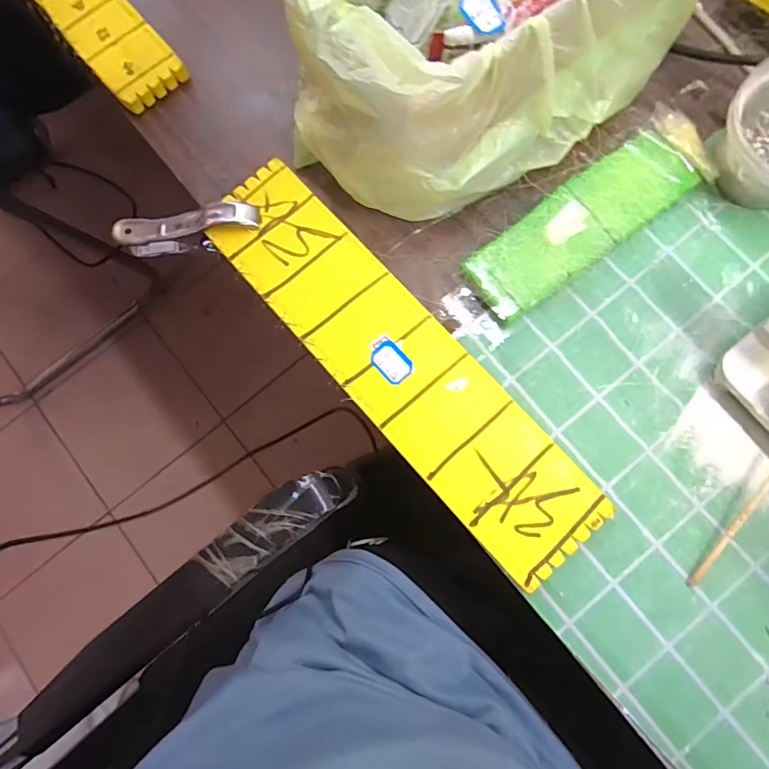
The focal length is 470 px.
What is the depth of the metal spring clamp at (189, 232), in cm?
36.2
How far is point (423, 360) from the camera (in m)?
0.321
